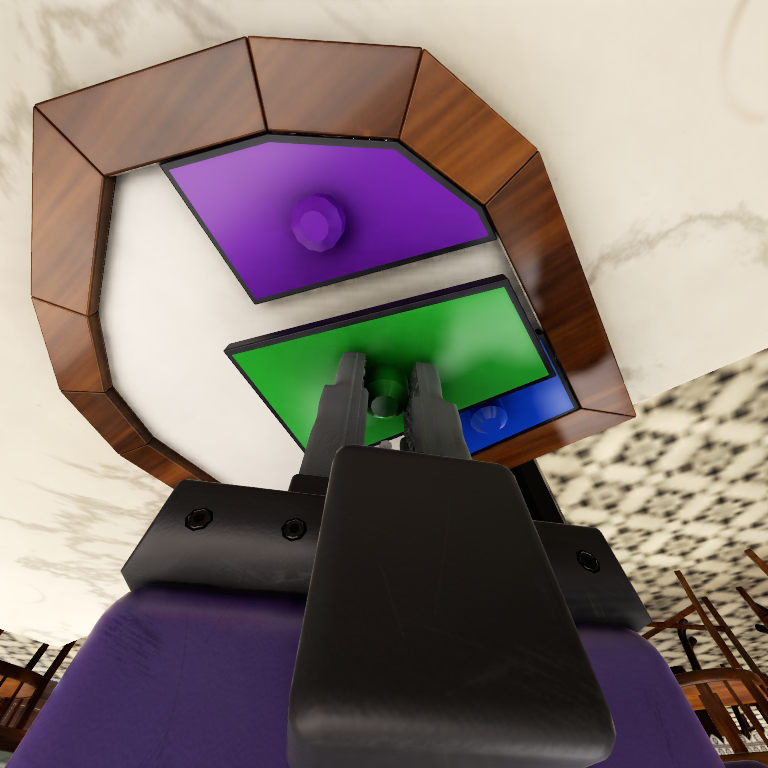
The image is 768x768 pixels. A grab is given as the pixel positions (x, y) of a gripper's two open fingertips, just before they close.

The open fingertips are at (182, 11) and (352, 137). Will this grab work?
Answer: No

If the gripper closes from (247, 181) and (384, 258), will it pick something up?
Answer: Yes

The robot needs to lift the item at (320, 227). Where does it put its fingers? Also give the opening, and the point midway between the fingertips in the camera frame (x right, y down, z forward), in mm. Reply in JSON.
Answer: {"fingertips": [[285, 174], [352, 261]], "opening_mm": 44, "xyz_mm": [-28, -73, 150]}

